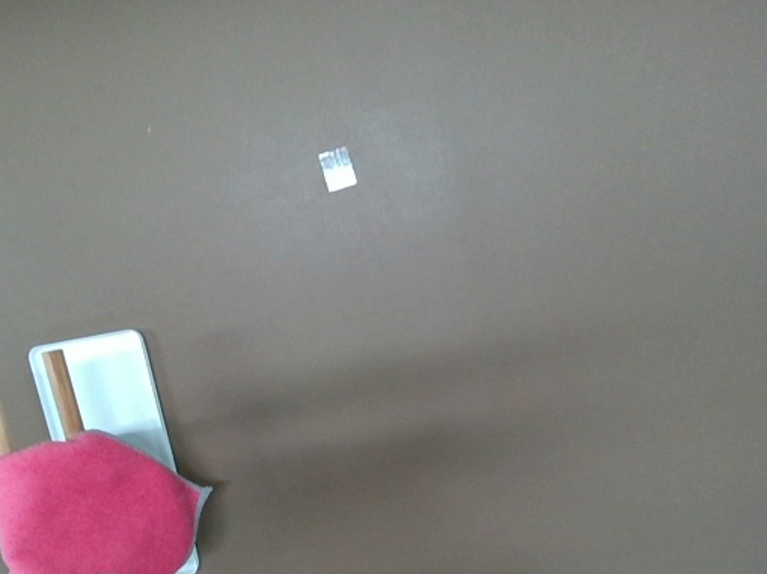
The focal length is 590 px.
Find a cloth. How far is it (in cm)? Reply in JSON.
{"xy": [86, 505], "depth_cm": 43.7}
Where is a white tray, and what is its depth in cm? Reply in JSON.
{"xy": [110, 369], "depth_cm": 53.2}
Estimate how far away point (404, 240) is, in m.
0.496
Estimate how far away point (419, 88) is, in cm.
47.2
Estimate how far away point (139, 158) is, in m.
0.496
